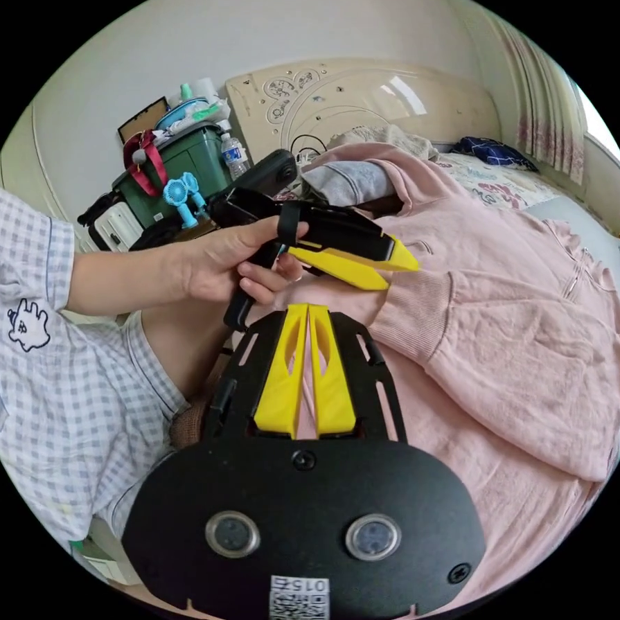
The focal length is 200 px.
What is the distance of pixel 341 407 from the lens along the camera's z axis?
6.4 cm

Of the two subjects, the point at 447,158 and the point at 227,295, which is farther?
the point at 447,158

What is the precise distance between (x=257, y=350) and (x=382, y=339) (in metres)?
0.147

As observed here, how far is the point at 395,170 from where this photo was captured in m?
0.360

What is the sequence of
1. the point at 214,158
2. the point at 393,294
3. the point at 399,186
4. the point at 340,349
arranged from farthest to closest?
the point at 214,158 > the point at 399,186 > the point at 393,294 > the point at 340,349

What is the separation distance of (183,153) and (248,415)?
995 mm

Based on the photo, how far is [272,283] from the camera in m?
0.183

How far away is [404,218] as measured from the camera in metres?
0.333

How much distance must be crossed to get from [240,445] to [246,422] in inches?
0.45

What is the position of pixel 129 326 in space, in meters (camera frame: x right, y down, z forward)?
(-0.368, 0.034, 0.295)

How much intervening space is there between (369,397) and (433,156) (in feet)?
3.313

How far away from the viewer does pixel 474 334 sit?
0.548 ft

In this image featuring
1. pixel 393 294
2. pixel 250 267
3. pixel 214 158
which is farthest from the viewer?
pixel 214 158

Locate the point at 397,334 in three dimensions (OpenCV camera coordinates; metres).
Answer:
(0.090, 0.025, 0.189)

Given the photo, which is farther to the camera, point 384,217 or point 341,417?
point 384,217

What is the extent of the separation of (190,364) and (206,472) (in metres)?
0.393

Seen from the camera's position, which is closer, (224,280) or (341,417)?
(341,417)

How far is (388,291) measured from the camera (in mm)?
224

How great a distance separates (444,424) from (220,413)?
7.08 inches

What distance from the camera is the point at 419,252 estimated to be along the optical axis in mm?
262

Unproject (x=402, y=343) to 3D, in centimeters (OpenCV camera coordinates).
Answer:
(9.3, 3.4, 18.3)

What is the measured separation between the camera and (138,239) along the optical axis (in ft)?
2.135

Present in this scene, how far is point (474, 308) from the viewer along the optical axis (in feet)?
0.593
